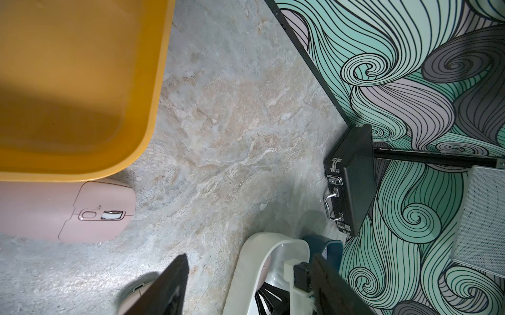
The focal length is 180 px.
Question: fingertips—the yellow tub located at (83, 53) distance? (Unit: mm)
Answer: 220 mm.

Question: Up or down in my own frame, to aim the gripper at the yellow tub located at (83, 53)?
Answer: Up.

